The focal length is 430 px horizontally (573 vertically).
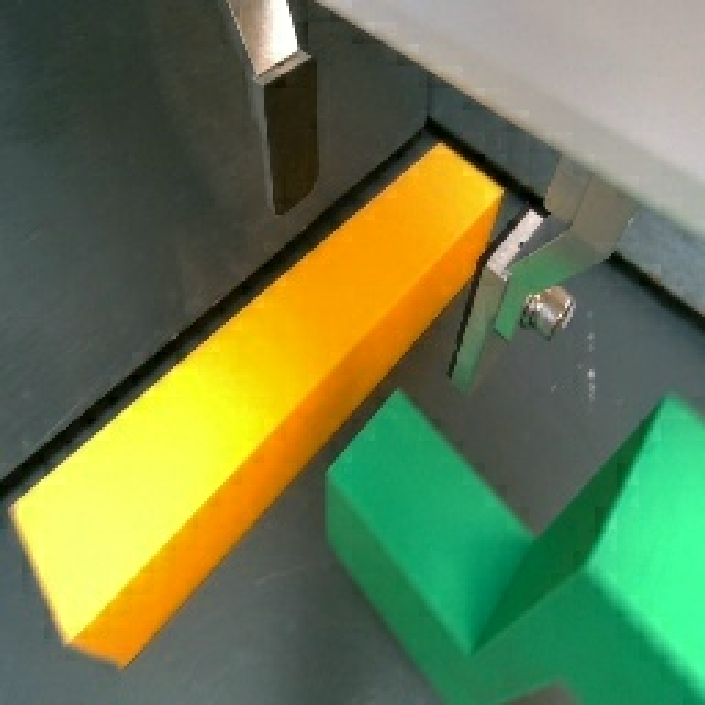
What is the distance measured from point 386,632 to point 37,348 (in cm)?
14.7

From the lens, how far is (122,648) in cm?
12.8

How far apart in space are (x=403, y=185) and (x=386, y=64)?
3.31 inches

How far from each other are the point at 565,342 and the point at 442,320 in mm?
59

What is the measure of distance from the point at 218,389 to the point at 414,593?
7.7 centimetres

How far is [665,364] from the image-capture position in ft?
0.658

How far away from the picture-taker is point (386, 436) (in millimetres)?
127

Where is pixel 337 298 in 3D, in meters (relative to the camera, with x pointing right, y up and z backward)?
(-0.003, 0.016, -0.161)

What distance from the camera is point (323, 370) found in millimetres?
147

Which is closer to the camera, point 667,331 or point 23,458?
point 23,458

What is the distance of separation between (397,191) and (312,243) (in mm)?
53

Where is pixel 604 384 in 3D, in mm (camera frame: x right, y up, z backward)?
(118, -10, -194)

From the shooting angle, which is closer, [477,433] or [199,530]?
[199,530]

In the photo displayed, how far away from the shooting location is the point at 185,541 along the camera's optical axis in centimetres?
12.7

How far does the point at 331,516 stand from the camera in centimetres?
13.8

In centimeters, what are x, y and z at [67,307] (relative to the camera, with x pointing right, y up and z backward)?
(-10.5, 1.4, -16.2)

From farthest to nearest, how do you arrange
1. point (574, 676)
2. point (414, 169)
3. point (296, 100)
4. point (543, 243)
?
point (414, 169) > point (296, 100) > point (543, 243) > point (574, 676)

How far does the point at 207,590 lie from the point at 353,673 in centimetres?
5.3

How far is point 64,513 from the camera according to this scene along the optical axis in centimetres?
12.1

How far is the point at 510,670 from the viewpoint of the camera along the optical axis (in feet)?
0.292

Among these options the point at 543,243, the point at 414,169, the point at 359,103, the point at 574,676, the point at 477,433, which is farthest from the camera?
the point at 359,103

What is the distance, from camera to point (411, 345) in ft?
0.653

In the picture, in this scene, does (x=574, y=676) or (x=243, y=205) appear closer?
(x=574, y=676)
